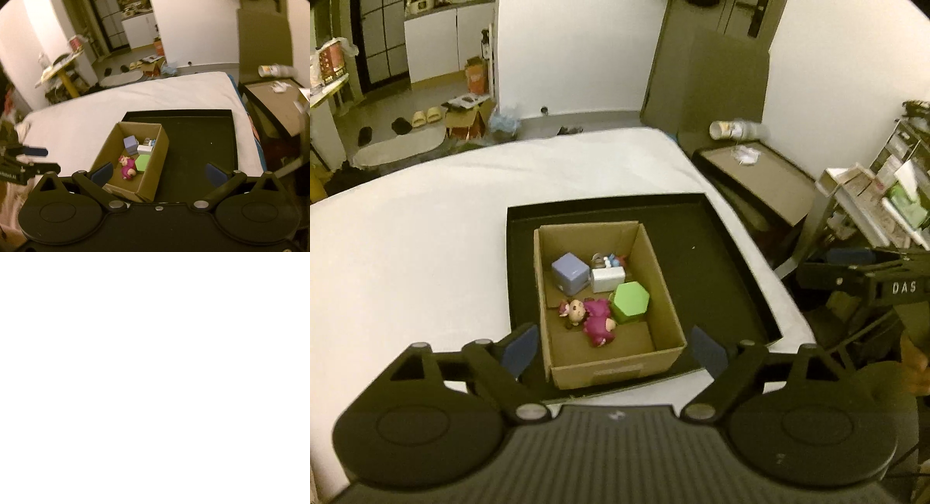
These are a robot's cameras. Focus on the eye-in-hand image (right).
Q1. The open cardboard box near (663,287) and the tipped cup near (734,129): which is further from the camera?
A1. Between the open cardboard box near (663,287) and the tipped cup near (734,129), the one lying at greater depth is the tipped cup.

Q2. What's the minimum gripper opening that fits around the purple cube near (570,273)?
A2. The purple cube near (570,273) measures 51 millimeters across.

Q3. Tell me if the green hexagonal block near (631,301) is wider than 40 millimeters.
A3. Yes

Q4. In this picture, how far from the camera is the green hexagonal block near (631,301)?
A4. Judging by eye, the green hexagonal block near (631,301) is 386 millimeters from the camera.

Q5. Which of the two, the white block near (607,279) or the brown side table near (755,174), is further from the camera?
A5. Between the white block near (607,279) and the brown side table near (755,174), the one lying at greater depth is the brown side table.

